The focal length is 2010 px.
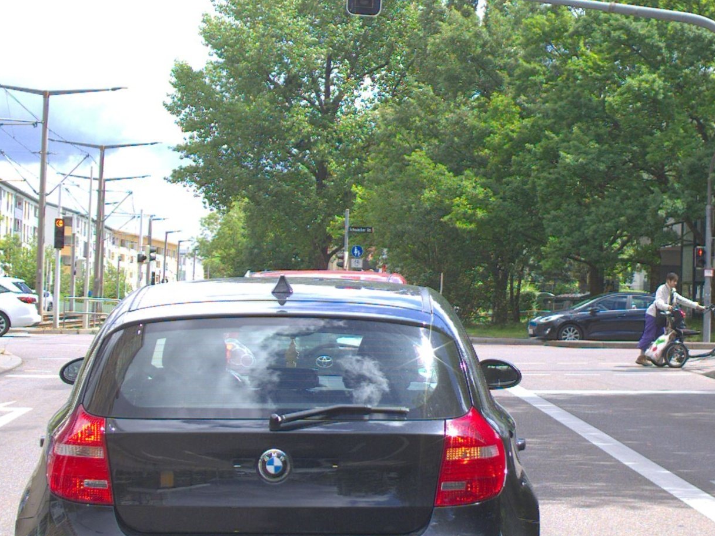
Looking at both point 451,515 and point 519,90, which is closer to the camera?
point 451,515

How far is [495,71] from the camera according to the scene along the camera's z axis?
7279 centimetres

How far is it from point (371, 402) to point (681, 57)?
53.5 meters

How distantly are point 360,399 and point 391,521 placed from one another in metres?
0.64

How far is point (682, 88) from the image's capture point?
58.0m

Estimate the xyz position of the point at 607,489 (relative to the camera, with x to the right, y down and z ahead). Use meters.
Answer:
(1.69, 1.50, 13.66)

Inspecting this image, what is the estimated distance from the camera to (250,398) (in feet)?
24.9

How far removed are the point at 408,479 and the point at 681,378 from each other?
22.4 metres

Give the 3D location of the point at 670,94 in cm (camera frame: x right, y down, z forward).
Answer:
(888, -488, 5713)

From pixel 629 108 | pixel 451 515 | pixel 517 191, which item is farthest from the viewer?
pixel 517 191

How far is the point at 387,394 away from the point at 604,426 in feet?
42.3

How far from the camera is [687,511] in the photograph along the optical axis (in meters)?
12.5

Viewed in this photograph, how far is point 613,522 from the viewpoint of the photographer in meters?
11.9

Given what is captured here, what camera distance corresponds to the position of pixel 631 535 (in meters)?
11.2

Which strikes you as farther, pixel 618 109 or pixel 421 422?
pixel 618 109

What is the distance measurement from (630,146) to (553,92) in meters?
14.0

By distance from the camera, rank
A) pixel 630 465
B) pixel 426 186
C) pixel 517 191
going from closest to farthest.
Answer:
pixel 630 465 → pixel 517 191 → pixel 426 186

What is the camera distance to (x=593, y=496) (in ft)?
43.6

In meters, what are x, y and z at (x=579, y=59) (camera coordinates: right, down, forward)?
(6.90, -6.43, 62.50)

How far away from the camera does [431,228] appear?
6901cm

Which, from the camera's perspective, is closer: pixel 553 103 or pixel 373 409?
pixel 373 409

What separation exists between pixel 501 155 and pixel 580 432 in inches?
2167

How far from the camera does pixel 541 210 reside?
65901 mm
